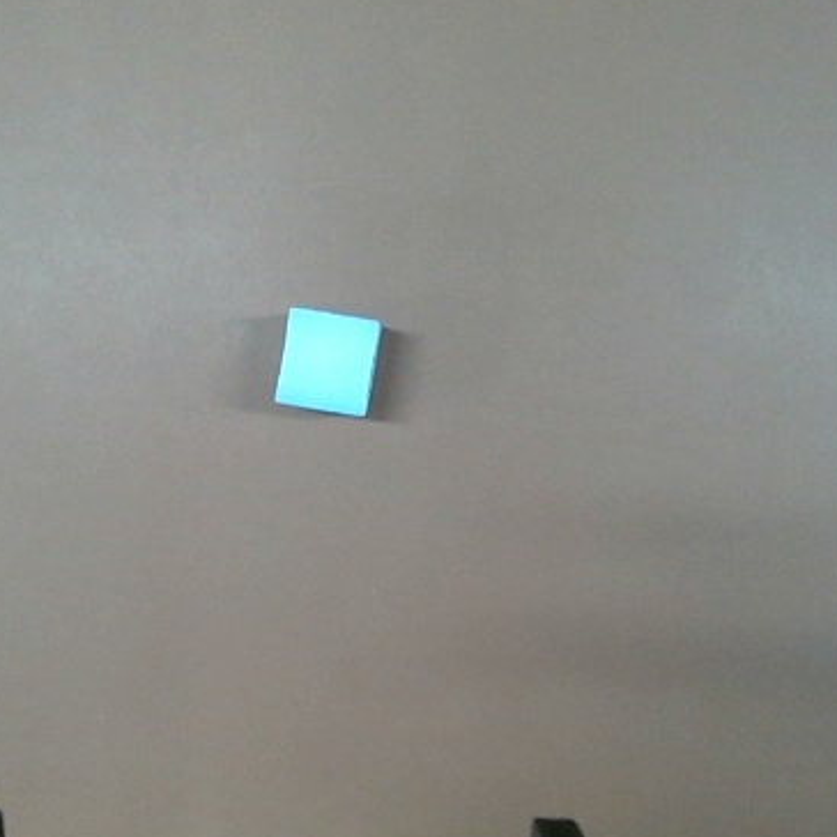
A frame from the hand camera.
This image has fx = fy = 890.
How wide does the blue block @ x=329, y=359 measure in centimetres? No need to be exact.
6 centimetres

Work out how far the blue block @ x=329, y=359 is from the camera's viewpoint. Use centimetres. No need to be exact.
57 centimetres

